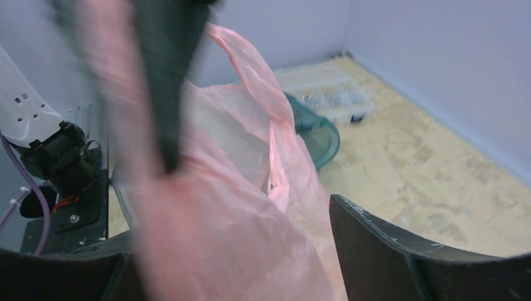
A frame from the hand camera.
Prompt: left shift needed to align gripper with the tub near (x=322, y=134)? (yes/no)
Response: no

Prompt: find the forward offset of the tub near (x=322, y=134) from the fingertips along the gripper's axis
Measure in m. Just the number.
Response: 0.293

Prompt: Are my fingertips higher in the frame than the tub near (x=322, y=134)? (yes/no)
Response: no

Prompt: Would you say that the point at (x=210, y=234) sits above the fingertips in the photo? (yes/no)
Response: no

